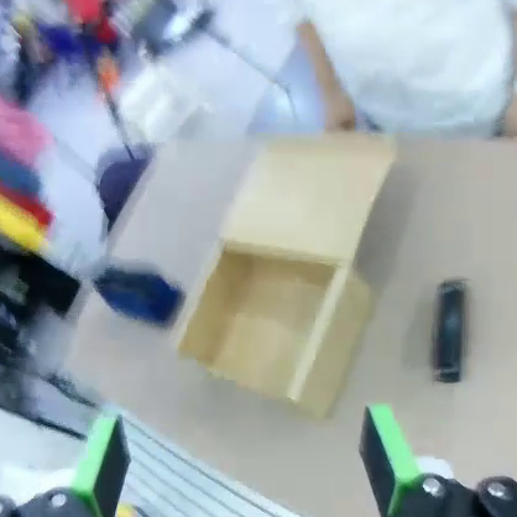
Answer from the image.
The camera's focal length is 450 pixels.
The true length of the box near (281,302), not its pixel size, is 404 millimeters.
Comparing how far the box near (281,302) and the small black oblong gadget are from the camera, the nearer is the small black oblong gadget.
